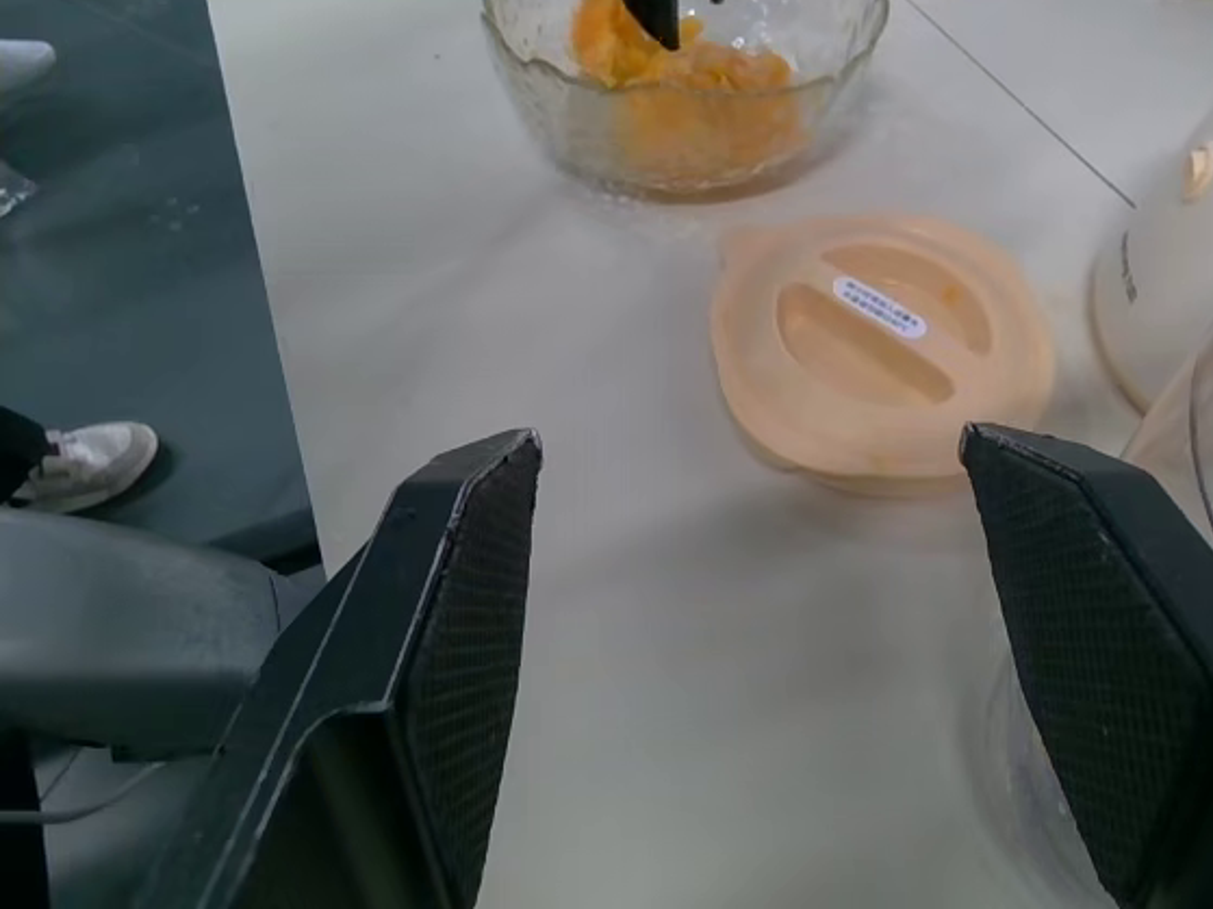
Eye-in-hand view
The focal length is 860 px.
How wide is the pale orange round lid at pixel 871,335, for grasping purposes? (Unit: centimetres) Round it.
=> In reality, the pale orange round lid at pixel 871,335 is 12 centimetres wide.
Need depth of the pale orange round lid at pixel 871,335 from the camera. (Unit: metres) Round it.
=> The camera is separated from the pale orange round lid at pixel 871,335 by 0.31 metres.
